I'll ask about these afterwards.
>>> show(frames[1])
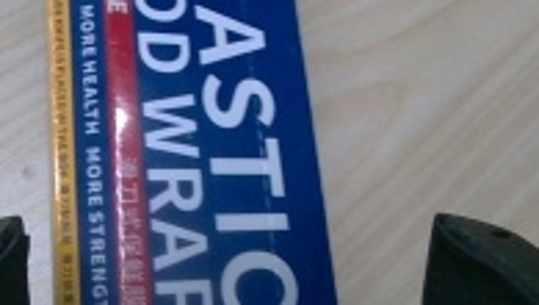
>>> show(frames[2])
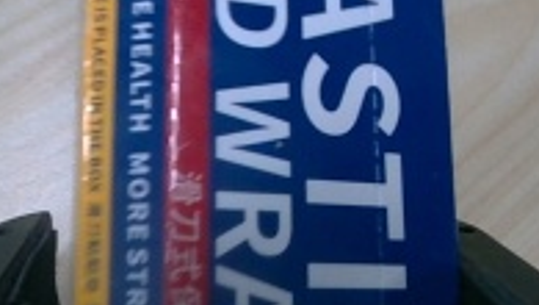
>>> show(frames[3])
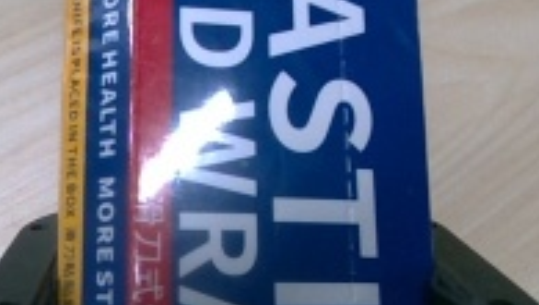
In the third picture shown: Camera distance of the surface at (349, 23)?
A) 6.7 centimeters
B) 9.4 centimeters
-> B
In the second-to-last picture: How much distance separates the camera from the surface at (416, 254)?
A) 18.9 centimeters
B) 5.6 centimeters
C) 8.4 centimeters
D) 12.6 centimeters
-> C
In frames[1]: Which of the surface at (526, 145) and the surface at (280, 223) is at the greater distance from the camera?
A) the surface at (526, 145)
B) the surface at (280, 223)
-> A
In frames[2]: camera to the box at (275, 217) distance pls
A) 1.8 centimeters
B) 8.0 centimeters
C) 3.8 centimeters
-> B
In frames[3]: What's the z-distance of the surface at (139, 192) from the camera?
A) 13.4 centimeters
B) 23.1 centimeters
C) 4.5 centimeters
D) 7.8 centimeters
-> D
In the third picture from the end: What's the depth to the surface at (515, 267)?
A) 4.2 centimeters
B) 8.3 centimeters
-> B
